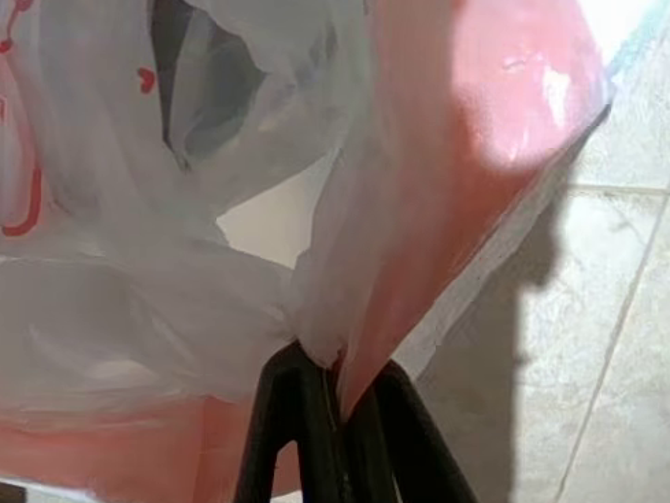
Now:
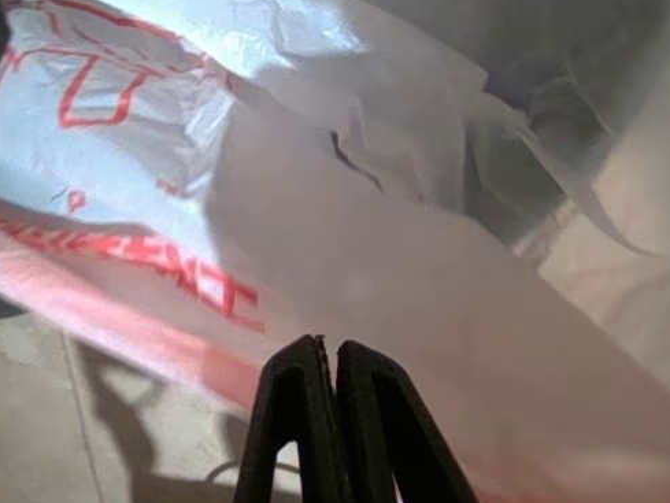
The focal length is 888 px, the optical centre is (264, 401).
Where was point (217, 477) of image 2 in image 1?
out of view
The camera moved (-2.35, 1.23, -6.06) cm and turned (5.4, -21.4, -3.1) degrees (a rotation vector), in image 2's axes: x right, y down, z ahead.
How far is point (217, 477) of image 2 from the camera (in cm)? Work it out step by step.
In image 1: out of view, so can't triangulate
Depth by eye ≈ 69.7 cm
